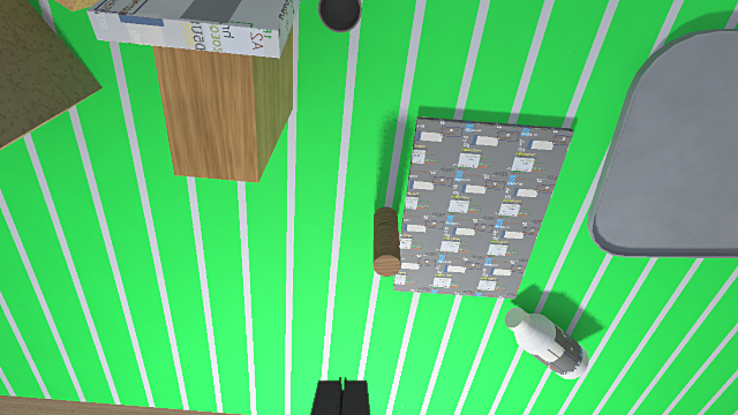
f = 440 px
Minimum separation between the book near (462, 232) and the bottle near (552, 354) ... 11 millimetres
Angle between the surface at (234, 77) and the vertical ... 90°
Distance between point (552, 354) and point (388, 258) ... 293 millimetres
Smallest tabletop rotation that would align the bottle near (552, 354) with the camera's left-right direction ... 42°
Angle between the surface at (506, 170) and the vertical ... 90°
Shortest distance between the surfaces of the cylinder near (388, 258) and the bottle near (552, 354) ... 205 millimetres
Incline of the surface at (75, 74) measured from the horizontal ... 90°
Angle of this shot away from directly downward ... 33°
